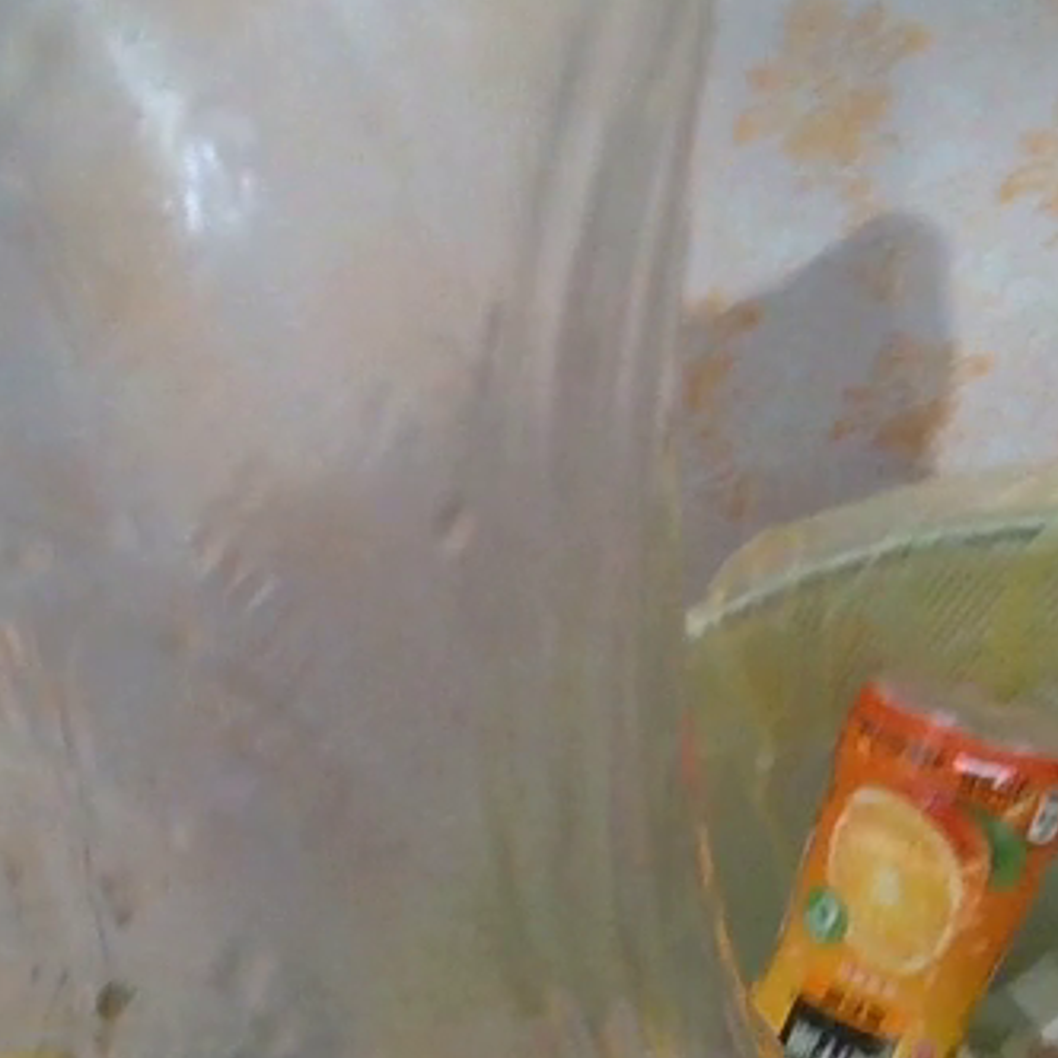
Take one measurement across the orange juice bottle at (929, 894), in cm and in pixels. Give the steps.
Actual size ≈ 5.5 cm
Endpoints: (807, 852), (1017, 925)
Size in pixels = √((1017 − 807)² + (925 − 852)²) = 222 px
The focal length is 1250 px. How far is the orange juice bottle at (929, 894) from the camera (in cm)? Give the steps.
Depth = focal length × actual size ÷ size in pixels = 1250 × 5.5 ÷ 222 = 31.0 cm
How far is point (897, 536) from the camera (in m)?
0.329
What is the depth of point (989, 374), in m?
0.443
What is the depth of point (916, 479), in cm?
47.1
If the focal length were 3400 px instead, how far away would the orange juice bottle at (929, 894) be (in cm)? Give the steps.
Depth = focal length × actual size ÷ size in pixels = 3400 × 5.5 ÷ 222 = 84.2 cm
